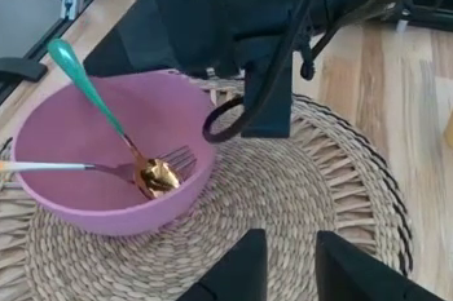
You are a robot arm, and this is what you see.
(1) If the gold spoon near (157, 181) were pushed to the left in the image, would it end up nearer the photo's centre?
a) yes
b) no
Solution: b
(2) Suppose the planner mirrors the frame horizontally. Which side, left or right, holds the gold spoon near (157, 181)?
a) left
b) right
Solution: b
